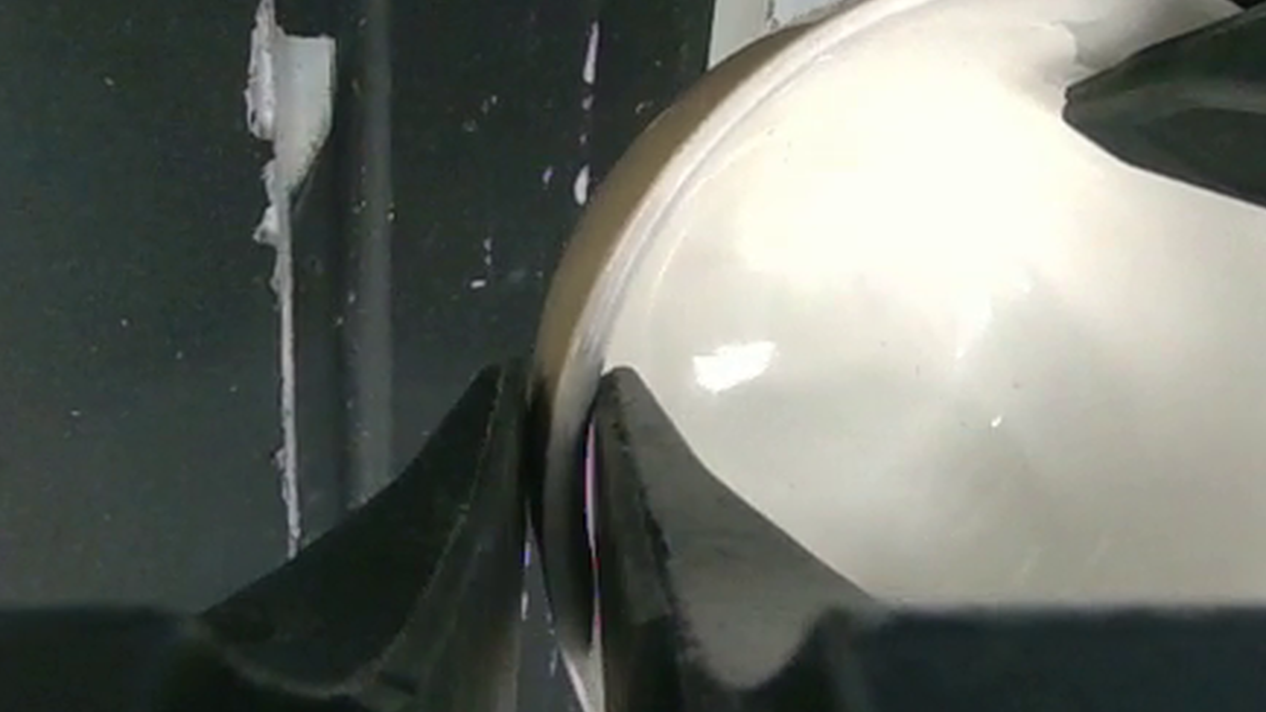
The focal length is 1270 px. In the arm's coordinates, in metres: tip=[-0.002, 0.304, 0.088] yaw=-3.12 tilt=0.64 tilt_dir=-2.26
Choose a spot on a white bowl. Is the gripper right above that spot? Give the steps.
White bowl: at (1031, 369)
Spot straight below the gripper: (356, 179)
Offset right in the image ≈ 0.079 m
Offset up in the image ≈ -0.017 m
Image right, in the arm's axes = (cos(yaw), sin(yaw)) = (cos(-3.12), sin(-3.12)) = (-1.000, -0.022)
Image up, in the arm's axes = (-sin(yaw), cos(yaw)) = (0.022, -1.000)
Move = offset right · image right + offset up · image up = 0.079 · (-1.000, -0.022) + (-0.017) · (0.022, -1.000) = (-0.079, 0.015) m
Goal = tip + move = (-0.002, 0.304) + (-0.079, 0.015) = (-0.081, 0.319) m
Distance to move = √((-0.079)² + 0.015²) = 0.080 m
Lined up (within 0.02 m)? 0.080 ≥ 0.02, so no
